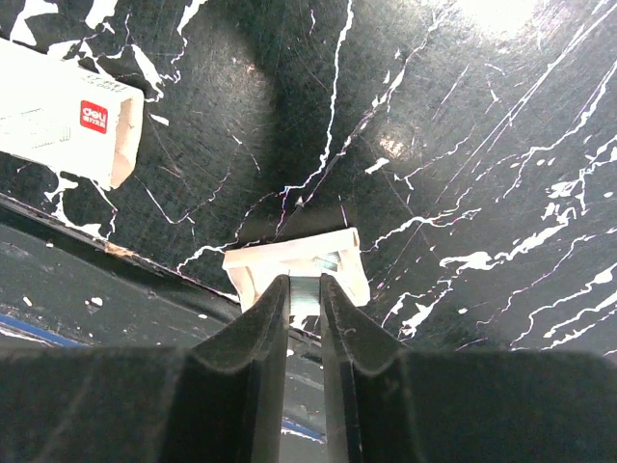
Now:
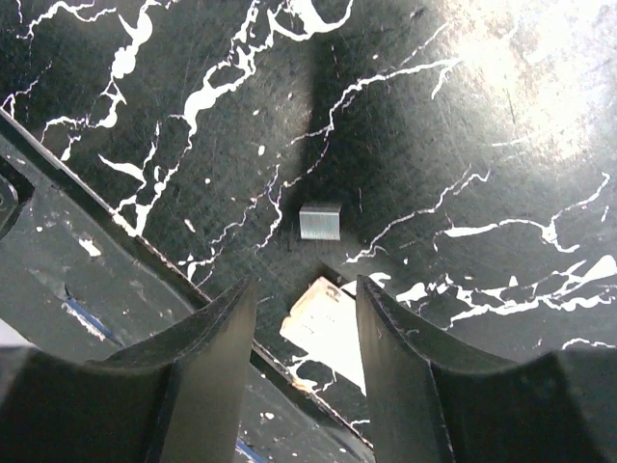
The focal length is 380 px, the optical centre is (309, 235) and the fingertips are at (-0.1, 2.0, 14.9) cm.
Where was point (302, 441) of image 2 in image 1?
[152, 321]
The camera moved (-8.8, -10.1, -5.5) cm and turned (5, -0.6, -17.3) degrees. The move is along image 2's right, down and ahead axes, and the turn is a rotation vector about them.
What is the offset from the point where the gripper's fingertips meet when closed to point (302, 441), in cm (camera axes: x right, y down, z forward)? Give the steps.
Same point in image 1: (152, 321)
Lens distortion: small
With the camera's turn undone = (152, 321) rotated by (-5, 0.6, 17.3) degrees = (130, 304)
Disparity in x = 130 - 302 = -172 px
Pixels from centre = 130 - 309 = -179 px
Depth = (focal length · move right - pixels from centre · move ahead) / disparity = (380 · (-8.8) - (-179) · (-5.5)) / (-172) = (-3344 - 984.5) / (-172) = -4328.5 / (-172) = 25.2 cm
Right of the camera ≈ -0.5 cm
Down from the camera ≈ 13.9 cm
Offset = (right, down, depth) - fingertips = (-0.5, 13.9, 25.2) - (-0.1, 2.0, 14.9) = (-0.4, 11.9, 10.3) cm
If I closed now, would that point be between the fingertips? no
